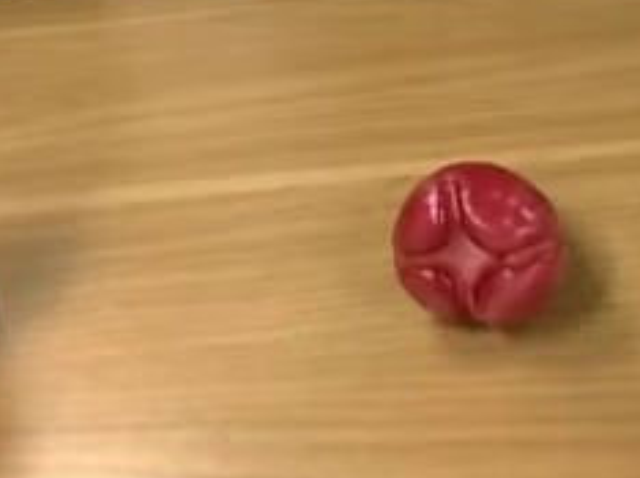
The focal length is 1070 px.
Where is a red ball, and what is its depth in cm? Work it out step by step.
Pixel: (474, 233)
Edge pixels: (395, 245), (564, 245)
Size in the image = 564 - 395 = 169 px
Real size ≈ 6.2 cm
Distance from the camera = focal length · real size / size in the image = 1070 · 6.2 / 169 = 39.3 cm
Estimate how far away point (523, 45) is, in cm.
56.1
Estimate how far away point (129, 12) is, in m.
0.654
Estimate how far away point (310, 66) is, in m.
0.574
